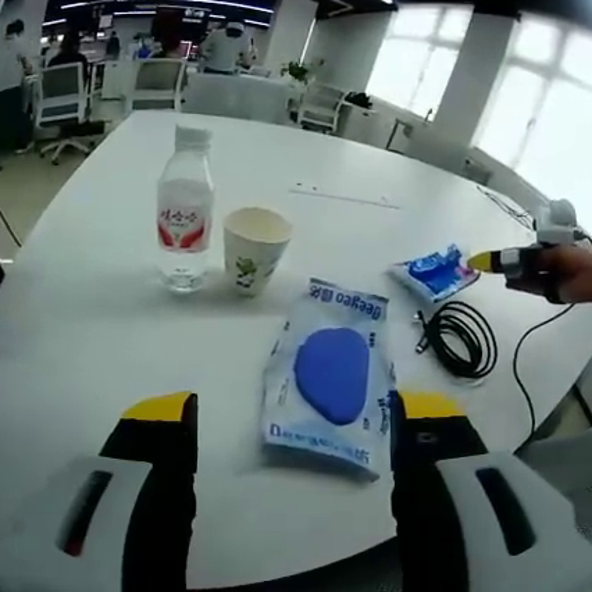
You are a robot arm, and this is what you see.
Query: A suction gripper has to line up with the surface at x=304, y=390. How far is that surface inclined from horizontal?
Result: around 1 degree
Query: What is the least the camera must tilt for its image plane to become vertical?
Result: around 43 degrees
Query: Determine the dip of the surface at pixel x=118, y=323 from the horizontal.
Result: around 0 degrees
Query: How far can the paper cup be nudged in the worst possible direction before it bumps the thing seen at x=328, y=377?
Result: around 3.3 cm
